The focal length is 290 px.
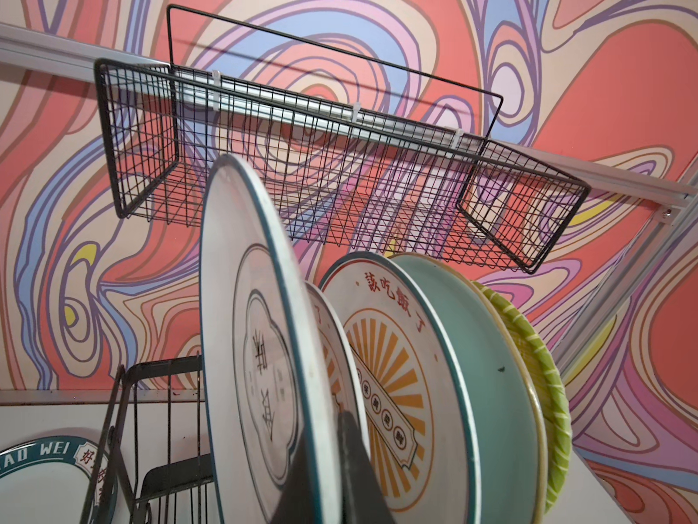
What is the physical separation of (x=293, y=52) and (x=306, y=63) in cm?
1.8

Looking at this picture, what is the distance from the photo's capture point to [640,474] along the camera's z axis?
569 mm

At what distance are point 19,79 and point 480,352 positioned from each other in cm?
48.6

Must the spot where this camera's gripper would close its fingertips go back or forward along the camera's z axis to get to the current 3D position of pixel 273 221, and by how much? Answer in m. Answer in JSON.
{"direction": "back", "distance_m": 0.018}

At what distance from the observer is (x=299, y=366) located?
2.44 inches

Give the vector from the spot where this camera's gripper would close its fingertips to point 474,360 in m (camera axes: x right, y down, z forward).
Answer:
(0.079, 0.002, 0.078)

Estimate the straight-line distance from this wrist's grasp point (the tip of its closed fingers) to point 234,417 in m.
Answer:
0.117

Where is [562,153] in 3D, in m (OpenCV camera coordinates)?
(0.320, -0.155, 0.473)

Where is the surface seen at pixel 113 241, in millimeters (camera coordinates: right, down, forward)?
(-322, -27, 374)

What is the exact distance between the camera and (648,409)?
0.566m

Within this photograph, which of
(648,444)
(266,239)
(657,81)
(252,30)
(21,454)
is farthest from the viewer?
(648,444)

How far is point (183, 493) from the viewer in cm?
35.7

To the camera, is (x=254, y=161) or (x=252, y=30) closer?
(x=252, y=30)

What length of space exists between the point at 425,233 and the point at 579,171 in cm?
22.3

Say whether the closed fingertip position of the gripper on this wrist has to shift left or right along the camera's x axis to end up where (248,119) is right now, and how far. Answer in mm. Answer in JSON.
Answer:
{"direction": "left", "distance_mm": 115}

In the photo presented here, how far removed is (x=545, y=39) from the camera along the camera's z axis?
393mm

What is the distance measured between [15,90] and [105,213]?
140 millimetres

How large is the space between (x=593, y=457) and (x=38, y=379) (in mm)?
1036

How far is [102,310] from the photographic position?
0.411 meters

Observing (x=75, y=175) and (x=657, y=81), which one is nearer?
(x=75, y=175)

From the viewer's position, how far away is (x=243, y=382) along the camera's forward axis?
0.171m

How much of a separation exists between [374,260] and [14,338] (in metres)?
0.560

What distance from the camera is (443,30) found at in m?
0.362

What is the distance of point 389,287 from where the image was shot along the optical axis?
198 mm

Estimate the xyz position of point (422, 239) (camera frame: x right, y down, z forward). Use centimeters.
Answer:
(11.8, -3.5, 49.1)

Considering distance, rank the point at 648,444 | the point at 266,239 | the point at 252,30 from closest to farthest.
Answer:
the point at 266,239 → the point at 252,30 → the point at 648,444

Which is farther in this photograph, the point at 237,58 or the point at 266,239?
the point at 237,58
